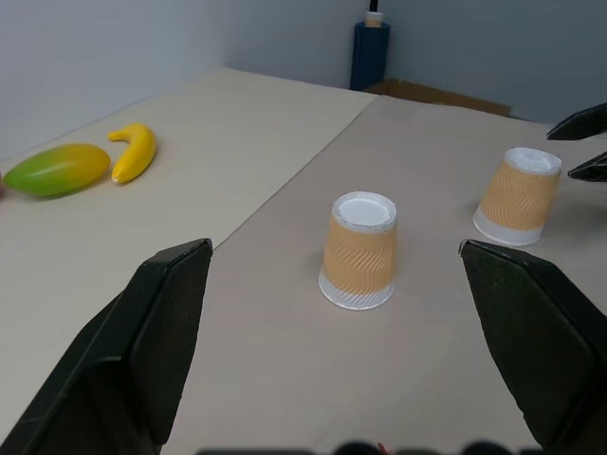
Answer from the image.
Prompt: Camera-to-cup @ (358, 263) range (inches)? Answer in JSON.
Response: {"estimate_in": 12}

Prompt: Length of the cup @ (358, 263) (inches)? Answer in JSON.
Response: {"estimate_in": 4}

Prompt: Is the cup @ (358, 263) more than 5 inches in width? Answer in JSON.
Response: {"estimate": false}

